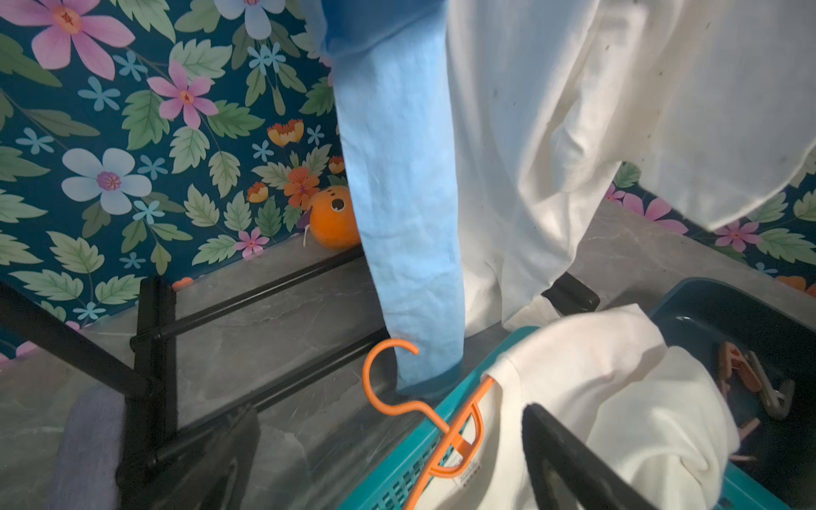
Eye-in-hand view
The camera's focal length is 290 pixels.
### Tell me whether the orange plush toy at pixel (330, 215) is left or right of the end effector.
left

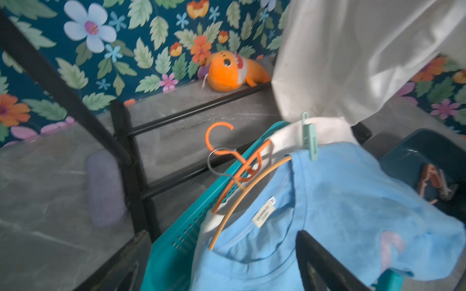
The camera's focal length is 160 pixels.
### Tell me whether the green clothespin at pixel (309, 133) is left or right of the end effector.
right

